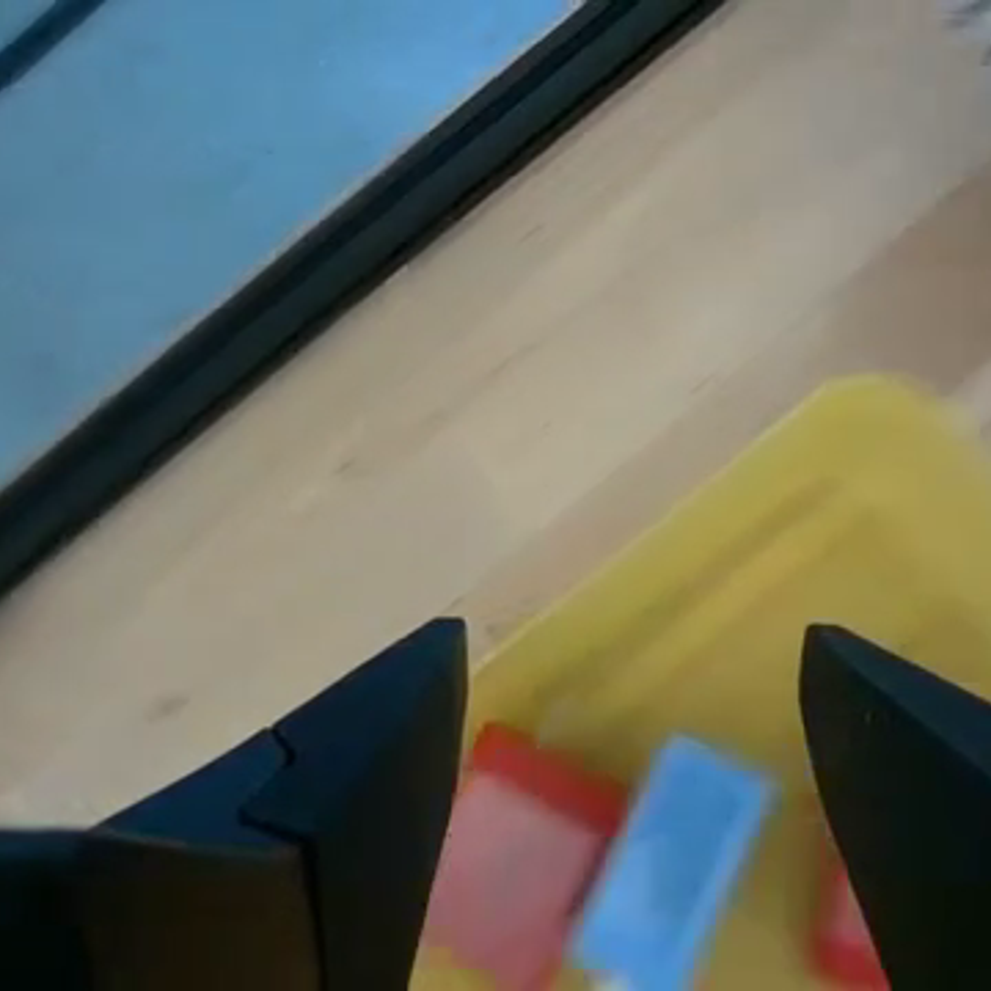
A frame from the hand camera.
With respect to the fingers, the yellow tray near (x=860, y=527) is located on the right.
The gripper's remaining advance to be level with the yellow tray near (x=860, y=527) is 0.14 m.
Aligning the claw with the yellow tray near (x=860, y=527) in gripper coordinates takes 0.08 m to the right and 0.04 m down.
